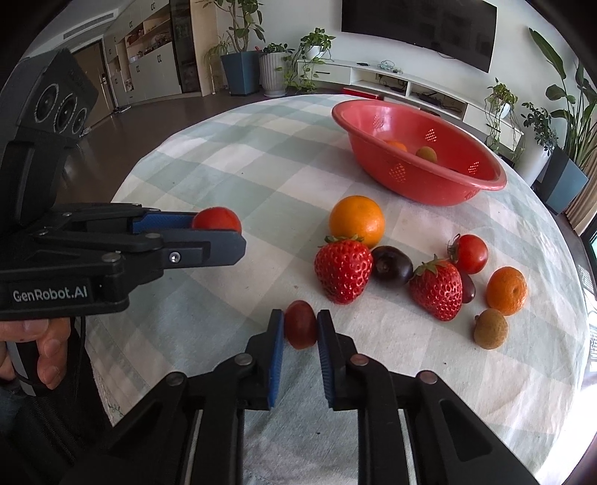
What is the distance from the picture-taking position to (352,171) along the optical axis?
0.22 meters

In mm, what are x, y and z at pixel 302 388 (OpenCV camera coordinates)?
(2, 66, 103)

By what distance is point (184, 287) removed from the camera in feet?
0.45

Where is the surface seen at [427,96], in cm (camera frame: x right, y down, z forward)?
(110.5, -140.6, 137.1)

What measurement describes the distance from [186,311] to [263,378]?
3.20 inches

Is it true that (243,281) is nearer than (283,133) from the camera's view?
Yes

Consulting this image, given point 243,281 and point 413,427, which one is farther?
point 243,281

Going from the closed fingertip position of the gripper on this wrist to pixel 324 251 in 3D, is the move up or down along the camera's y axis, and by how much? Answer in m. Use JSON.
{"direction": "up", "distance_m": 0.041}

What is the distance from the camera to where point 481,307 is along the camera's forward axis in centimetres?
12.8

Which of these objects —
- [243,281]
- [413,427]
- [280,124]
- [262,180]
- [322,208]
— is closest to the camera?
[413,427]

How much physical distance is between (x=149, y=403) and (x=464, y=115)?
208.3 centimetres

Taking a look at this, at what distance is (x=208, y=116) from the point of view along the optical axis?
1.70 meters

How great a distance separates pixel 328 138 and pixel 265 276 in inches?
8.19

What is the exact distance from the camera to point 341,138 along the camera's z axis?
0.26 meters

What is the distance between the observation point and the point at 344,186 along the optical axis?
0.20m

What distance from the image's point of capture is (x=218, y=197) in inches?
7.54

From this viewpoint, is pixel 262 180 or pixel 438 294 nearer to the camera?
pixel 438 294

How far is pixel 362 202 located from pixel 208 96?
10.364 ft

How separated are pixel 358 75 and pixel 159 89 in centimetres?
307.5

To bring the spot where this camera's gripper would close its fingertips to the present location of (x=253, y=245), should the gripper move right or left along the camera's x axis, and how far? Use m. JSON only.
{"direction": "left", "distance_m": 0.033}

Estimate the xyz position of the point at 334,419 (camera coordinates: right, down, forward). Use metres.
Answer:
(0.018, 0.081, 0.094)

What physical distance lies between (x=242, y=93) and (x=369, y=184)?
8.452ft

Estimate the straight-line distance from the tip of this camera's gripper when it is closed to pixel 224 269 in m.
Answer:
0.06

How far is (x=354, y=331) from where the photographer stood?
0.12m

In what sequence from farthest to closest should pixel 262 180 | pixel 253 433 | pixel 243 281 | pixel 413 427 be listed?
pixel 262 180 → pixel 243 281 → pixel 253 433 → pixel 413 427

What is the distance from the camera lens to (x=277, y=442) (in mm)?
85

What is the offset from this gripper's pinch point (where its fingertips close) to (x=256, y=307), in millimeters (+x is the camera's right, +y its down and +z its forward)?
(-26, -8, 0)
